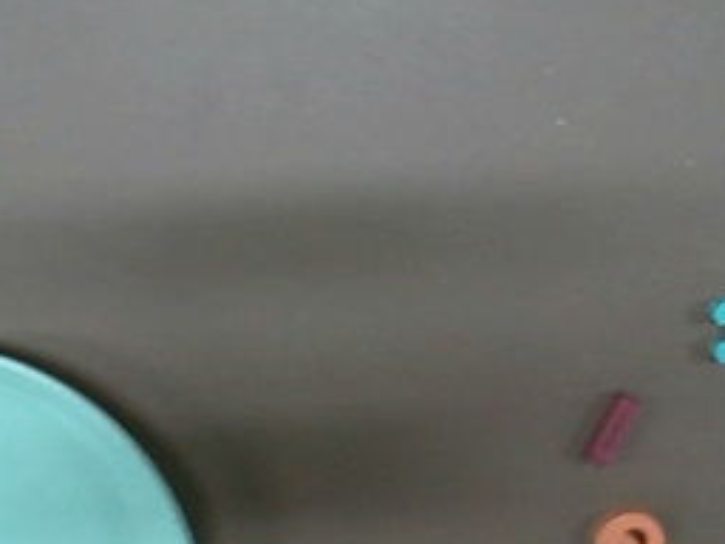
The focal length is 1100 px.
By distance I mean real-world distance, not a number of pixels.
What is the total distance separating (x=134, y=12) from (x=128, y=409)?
0.141 metres

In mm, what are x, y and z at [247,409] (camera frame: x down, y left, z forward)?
(50, 43, 401)

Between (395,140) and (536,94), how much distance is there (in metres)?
0.052

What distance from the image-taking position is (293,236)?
39.1cm

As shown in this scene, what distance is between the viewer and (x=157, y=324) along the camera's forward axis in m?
0.393

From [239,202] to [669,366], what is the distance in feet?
0.552

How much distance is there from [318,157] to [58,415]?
130 mm

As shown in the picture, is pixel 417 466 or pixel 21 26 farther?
pixel 417 466

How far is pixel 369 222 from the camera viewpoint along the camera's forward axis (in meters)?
0.391

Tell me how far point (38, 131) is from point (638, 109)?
0.210 m

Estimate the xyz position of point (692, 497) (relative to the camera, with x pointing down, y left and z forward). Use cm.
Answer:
(8.5, -12.4, 41.9)

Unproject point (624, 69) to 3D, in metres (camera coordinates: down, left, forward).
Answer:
(-0.070, -0.090, 0.388)

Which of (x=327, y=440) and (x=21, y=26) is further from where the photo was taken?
(x=327, y=440)

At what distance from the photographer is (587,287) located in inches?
15.80

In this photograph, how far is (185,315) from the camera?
39.3 centimetres

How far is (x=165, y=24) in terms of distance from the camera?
374 mm

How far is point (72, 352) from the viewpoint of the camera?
392 mm

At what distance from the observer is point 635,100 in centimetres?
39.0

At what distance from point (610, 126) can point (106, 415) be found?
0.202 m

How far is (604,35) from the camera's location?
0.385 metres
